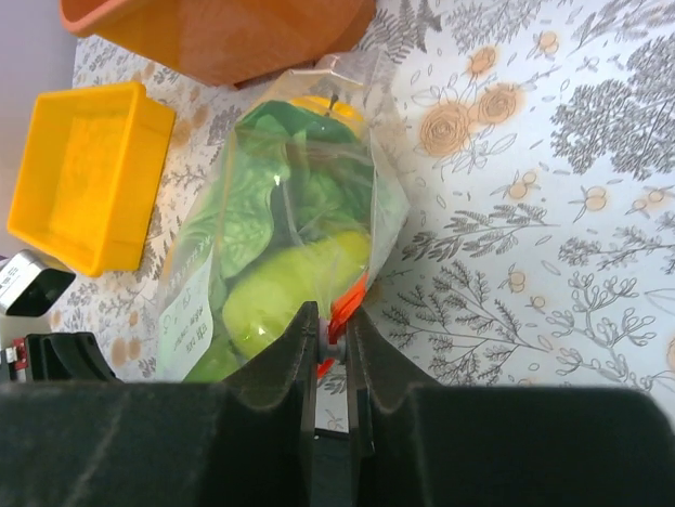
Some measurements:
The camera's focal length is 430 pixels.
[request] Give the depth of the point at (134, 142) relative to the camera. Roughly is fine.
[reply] 52 cm
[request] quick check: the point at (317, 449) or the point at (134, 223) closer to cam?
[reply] the point at (317, 449)
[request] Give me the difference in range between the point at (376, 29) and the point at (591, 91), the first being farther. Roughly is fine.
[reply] 11 cm
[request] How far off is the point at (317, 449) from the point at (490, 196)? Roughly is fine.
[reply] 25 cm
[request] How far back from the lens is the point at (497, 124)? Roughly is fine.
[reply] 30 cm
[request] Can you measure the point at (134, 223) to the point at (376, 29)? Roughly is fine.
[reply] 37 cm
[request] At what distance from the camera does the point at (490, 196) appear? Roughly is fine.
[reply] 30 cm
